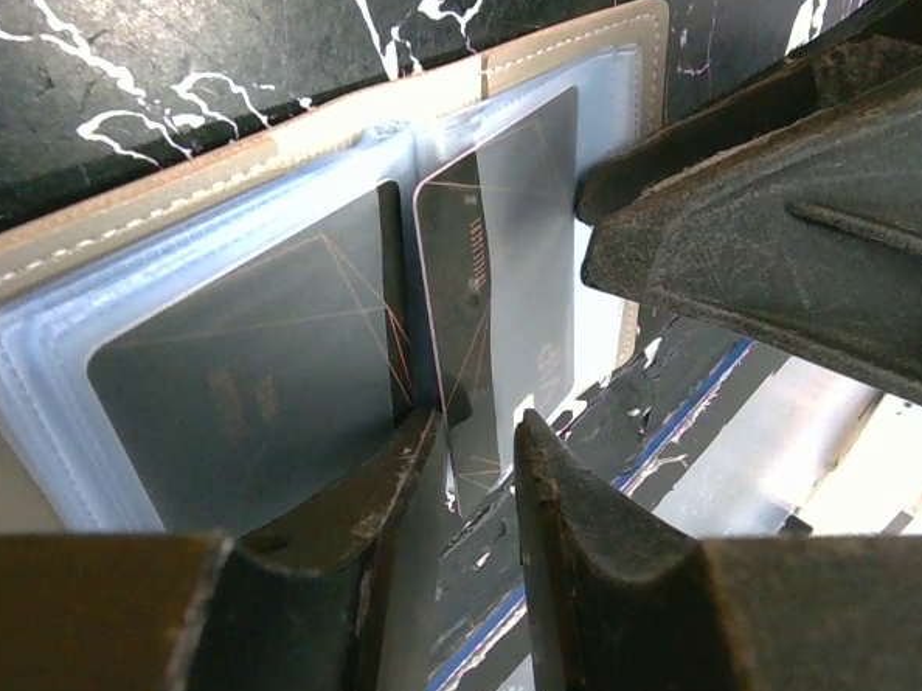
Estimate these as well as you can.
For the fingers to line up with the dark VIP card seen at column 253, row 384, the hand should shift 3.5 centimeters left.
